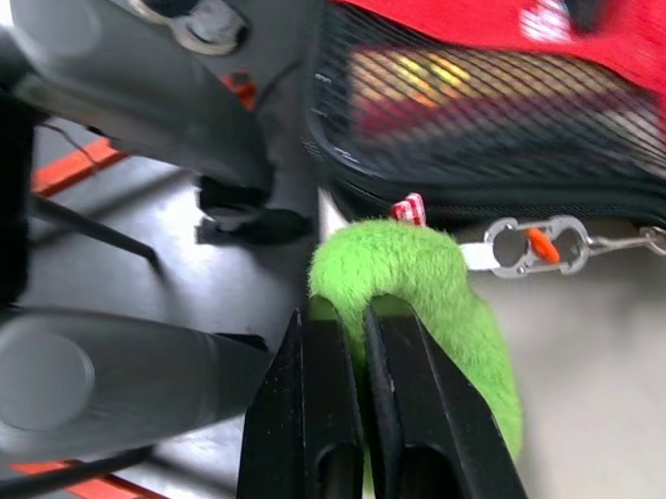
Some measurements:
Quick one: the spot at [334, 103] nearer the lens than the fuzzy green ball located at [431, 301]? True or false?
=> False
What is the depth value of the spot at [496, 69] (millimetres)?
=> 169
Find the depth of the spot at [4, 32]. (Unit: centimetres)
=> 30.1
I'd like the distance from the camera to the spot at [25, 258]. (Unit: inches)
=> 11.9
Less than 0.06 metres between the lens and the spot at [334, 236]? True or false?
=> False
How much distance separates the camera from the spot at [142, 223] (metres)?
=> 0.972
